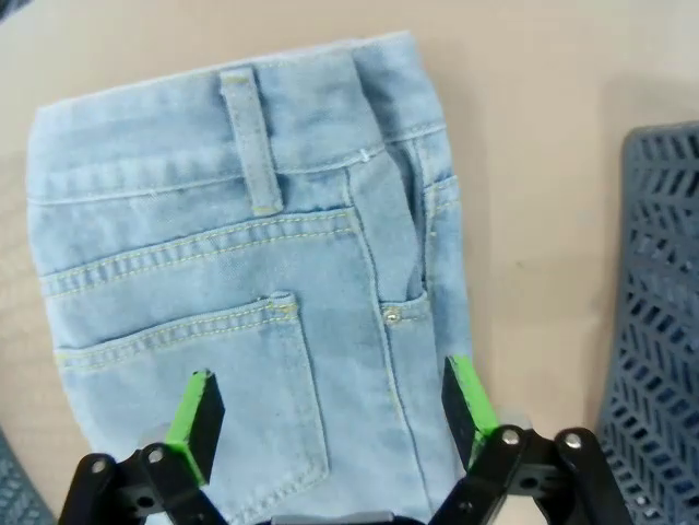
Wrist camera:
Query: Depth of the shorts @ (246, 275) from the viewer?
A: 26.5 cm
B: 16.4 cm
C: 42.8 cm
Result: B
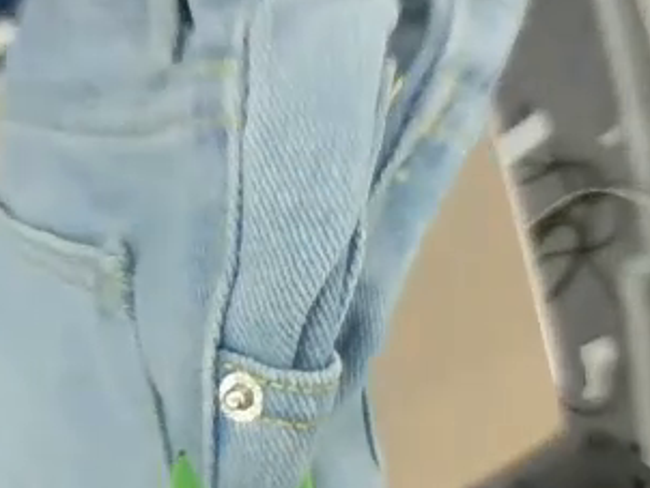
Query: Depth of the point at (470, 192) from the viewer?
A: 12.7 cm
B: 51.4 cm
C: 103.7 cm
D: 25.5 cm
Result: B
